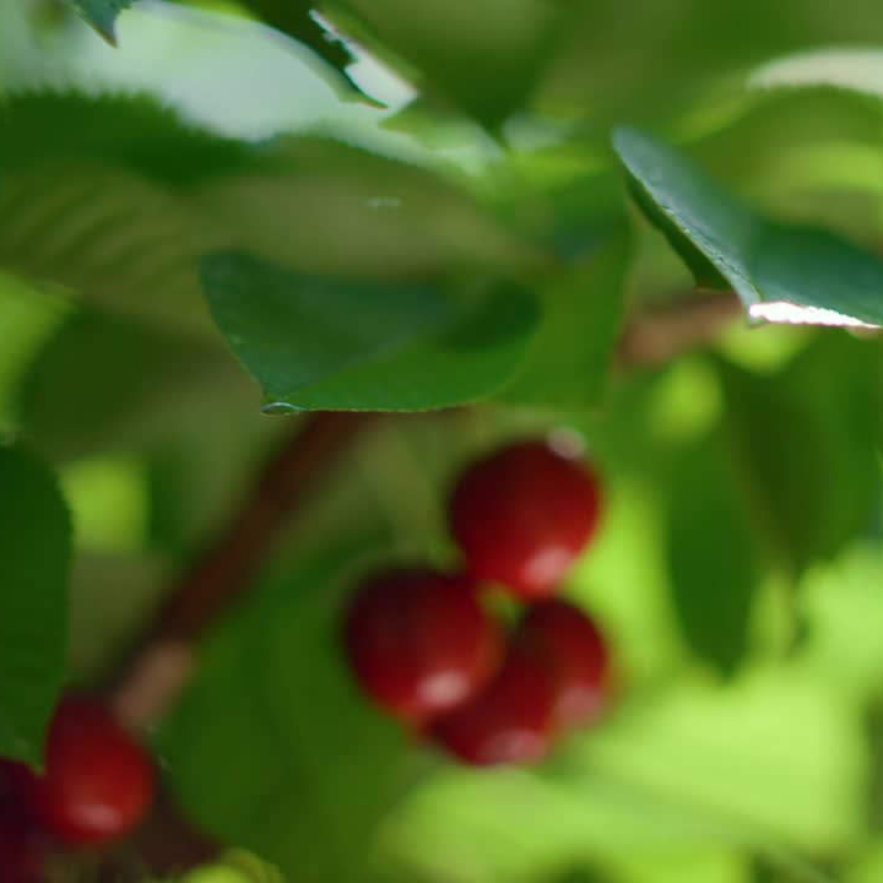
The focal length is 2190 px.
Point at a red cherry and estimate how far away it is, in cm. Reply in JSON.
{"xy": [421, 642], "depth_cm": 32.3}
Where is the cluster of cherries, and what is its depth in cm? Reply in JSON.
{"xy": [460, 632], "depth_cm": 33.3}
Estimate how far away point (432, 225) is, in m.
0.299
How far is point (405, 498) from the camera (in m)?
0.363
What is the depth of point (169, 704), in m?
0.348
